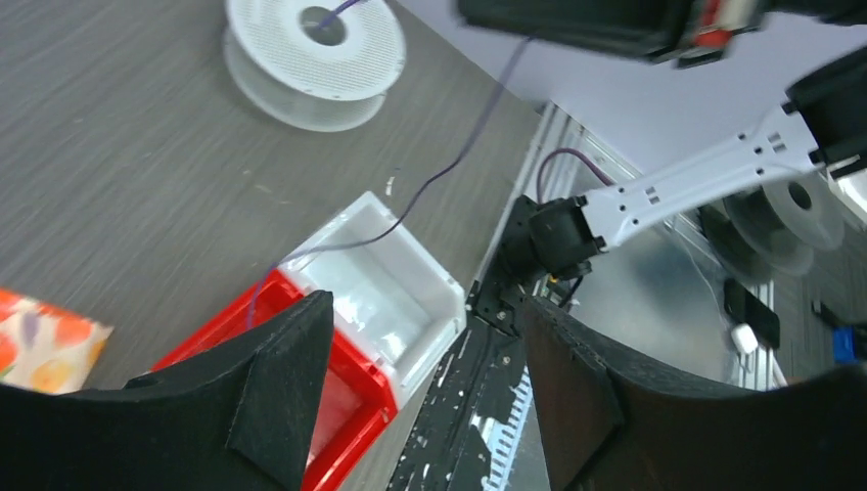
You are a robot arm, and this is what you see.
- Does the TCP fall short of the spool at (314, 72) after 20 centimeters along its heading?
A: No
B: Yes
- B
- What distance lies between the cloth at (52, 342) and the tips of the gripper?
A: 35.8 centimeters
B: 80.9 centimeters
C: 121.7 centimeters
D: 53.8 centimeters
- A
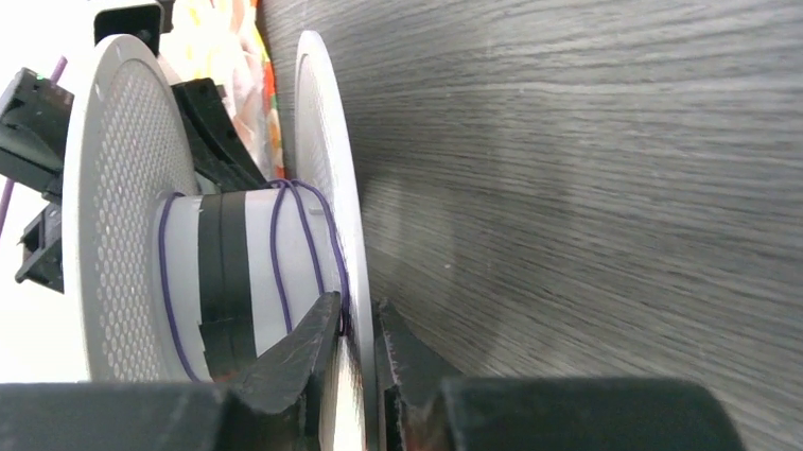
- Does the TCP fall short of the perforated disc flange at (127, 160) after 2 centimeters along its heading?
A: Yes
B: No
- A
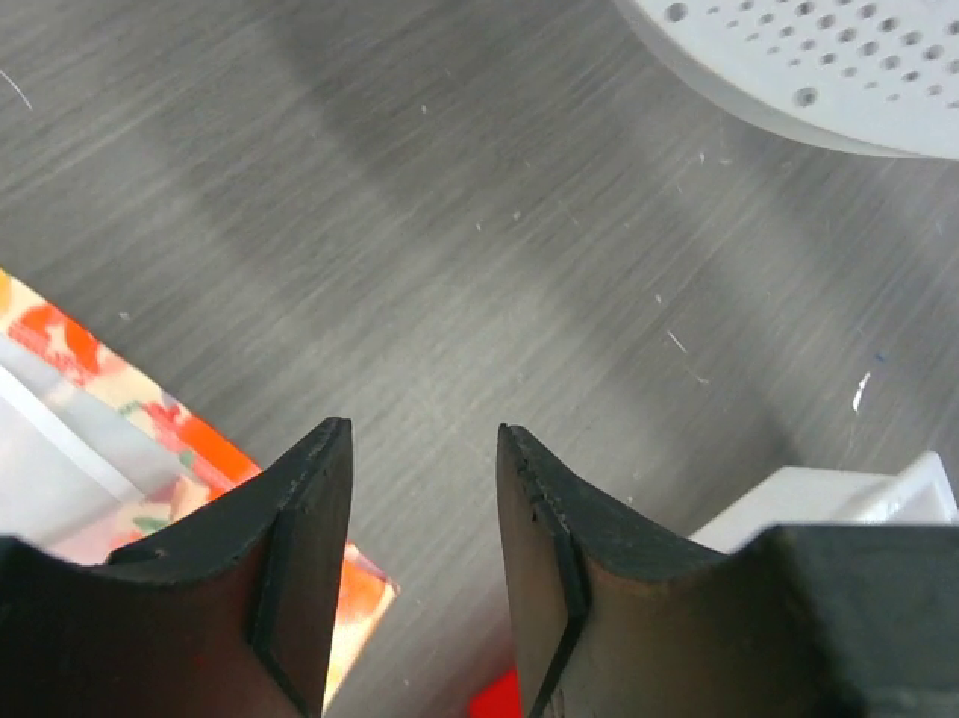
- Does the TCP fall short of the perforated disc flange after 2 centimeters along its heading?
A: No
B: Yes
- B
